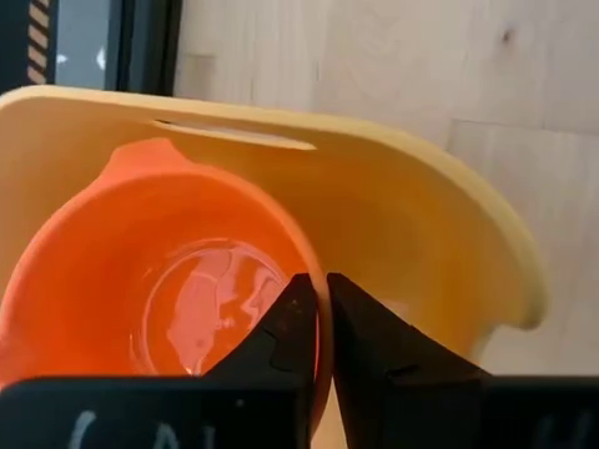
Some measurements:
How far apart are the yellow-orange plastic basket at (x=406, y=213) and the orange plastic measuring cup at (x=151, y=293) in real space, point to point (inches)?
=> 3.4 inches
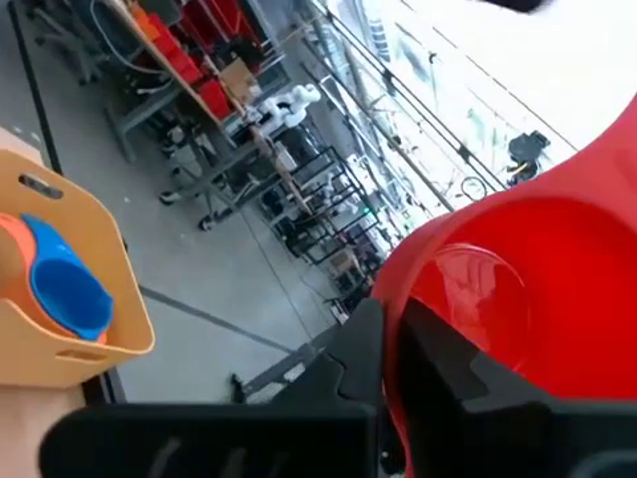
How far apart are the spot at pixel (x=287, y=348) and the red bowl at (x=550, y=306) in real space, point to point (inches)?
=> 160.1 inches
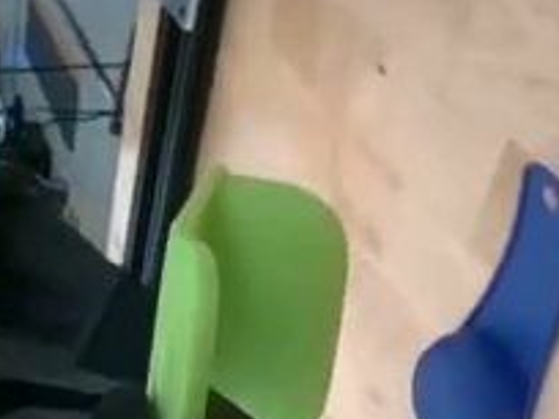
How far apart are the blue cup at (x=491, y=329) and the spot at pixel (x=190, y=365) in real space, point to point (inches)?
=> 11.1 inches
